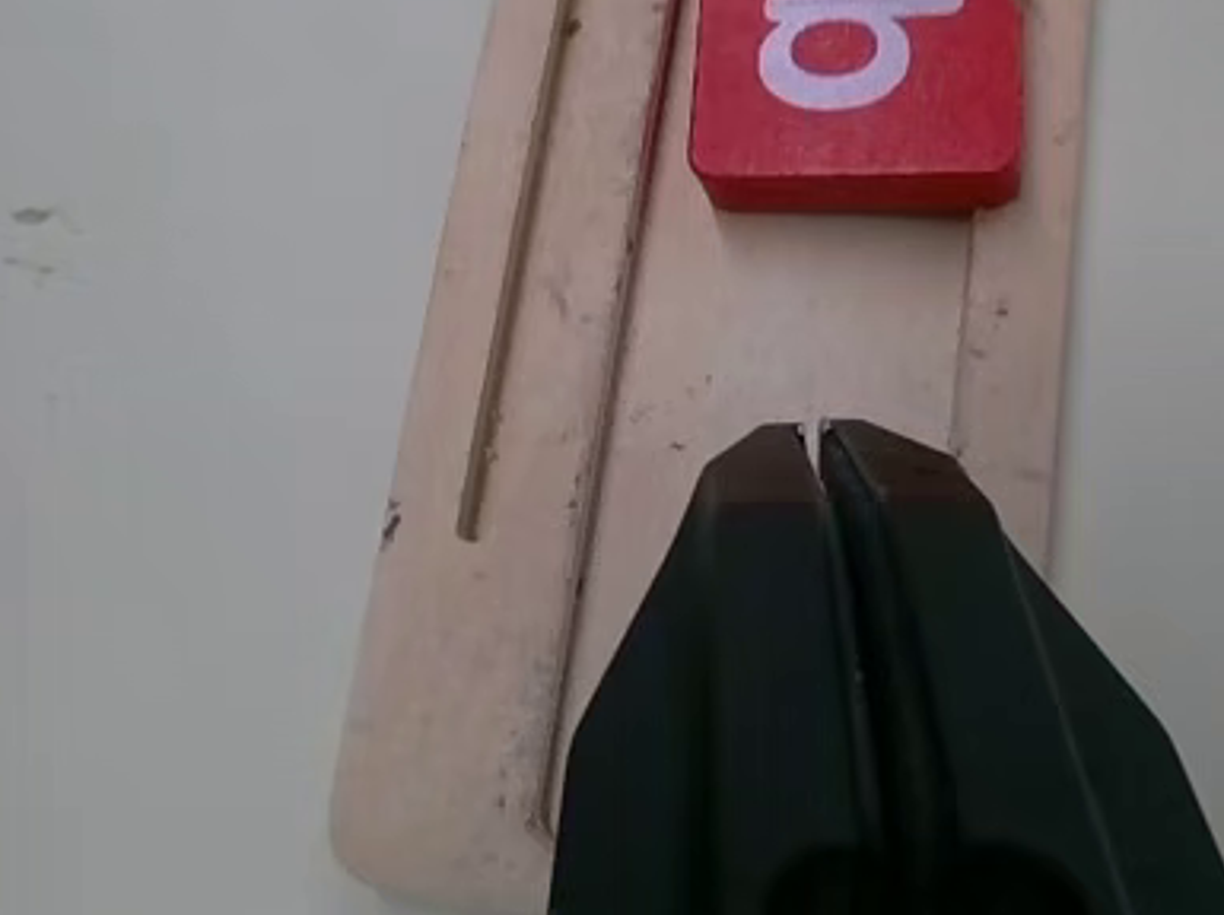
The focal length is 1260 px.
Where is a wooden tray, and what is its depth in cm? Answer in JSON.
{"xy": [615, 332], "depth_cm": 12.3}
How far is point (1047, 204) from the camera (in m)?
0.121
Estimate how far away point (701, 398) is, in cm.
12.0
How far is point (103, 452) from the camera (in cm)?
12.6
